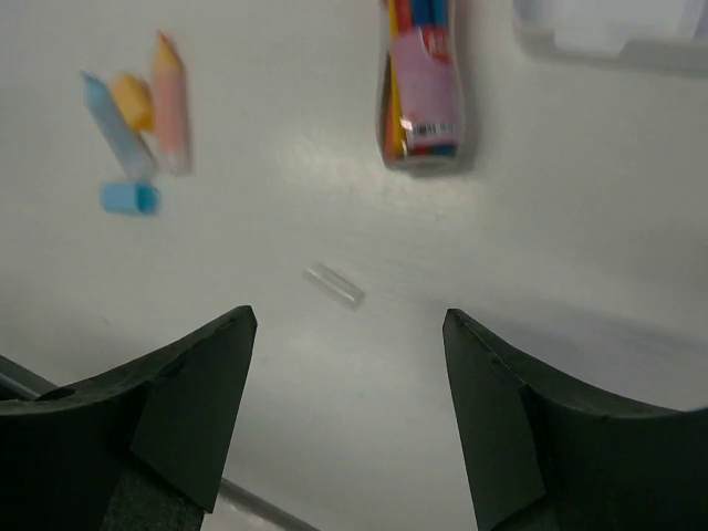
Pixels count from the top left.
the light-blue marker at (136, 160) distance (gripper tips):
11.4 inches
